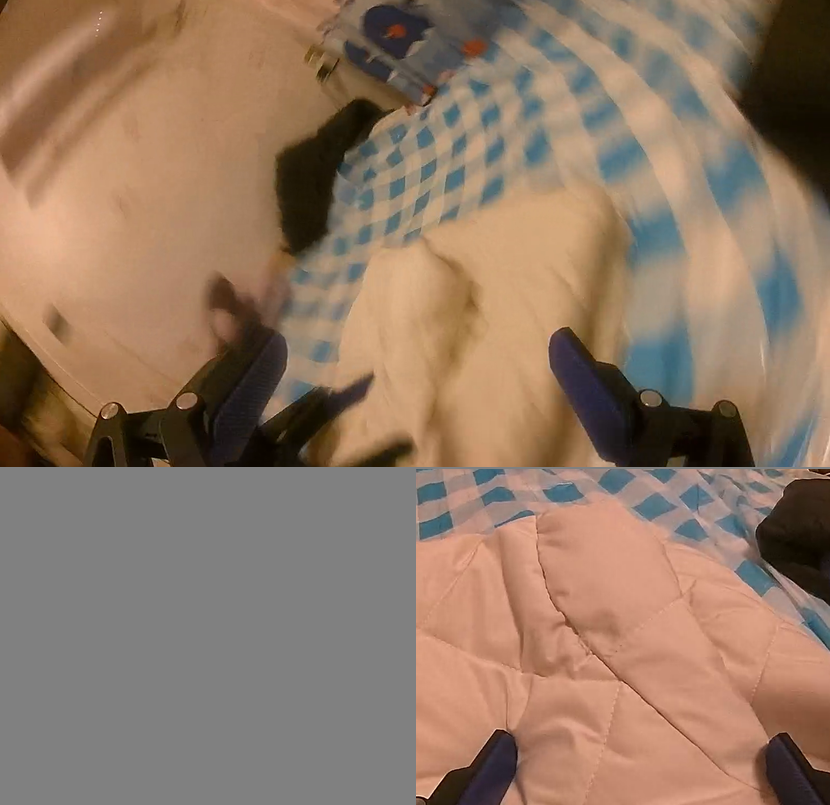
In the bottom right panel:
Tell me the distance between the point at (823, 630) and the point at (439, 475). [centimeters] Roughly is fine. ~66 cm
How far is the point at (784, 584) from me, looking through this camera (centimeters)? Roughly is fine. ~35 cm
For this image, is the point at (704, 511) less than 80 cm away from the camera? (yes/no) Yes
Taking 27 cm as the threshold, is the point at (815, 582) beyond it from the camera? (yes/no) Yes
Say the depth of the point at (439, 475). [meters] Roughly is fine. ~0.52 m
